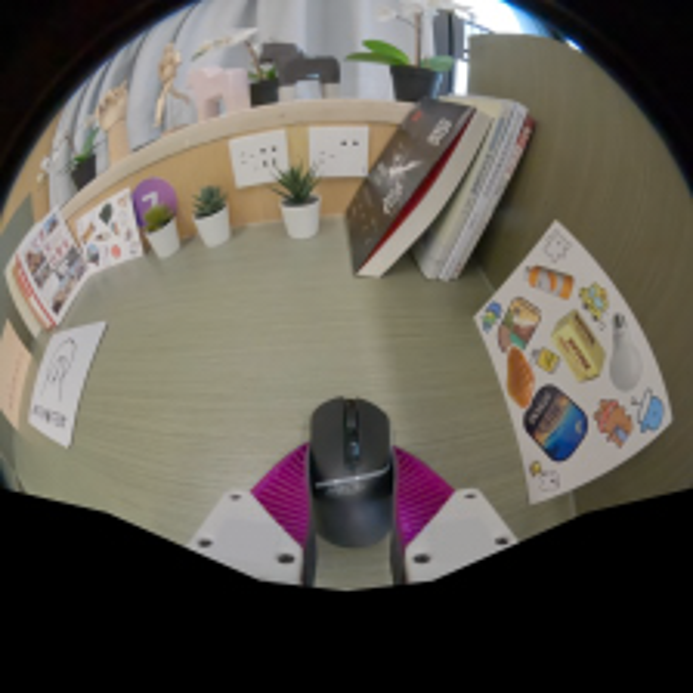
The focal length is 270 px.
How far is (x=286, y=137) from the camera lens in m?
0.293

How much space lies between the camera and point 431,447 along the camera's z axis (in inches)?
7.72

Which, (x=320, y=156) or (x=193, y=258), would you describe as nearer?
(x=320, y=156)

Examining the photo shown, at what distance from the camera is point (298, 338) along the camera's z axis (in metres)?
0.261

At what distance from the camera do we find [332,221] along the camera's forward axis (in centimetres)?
40.5

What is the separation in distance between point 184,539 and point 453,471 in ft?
0.736

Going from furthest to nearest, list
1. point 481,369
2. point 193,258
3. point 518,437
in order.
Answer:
point 193,258 > point 481,369 > point 518,437

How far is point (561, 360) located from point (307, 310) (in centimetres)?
24.9

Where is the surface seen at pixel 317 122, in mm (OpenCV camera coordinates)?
(-42, -315, 281)

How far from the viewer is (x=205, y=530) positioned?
0.218 feet

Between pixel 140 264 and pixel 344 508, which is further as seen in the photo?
pixel 140 264

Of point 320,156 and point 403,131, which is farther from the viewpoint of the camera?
point 320,156

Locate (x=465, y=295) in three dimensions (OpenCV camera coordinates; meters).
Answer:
(0.143, -0.060, 0.301)

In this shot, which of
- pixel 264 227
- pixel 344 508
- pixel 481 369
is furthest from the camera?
pixel 264 227

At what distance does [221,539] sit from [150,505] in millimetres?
173

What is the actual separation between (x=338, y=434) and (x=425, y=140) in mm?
293

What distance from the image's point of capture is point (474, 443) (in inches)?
7.69

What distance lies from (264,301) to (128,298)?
0.249 meters

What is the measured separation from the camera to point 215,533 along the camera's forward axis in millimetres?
66

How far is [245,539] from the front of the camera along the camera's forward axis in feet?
0.218

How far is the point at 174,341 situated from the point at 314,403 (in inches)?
6.98

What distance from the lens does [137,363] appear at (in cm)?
24.0

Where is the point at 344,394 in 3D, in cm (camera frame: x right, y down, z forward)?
(-0.2, 4.1, 22.5)
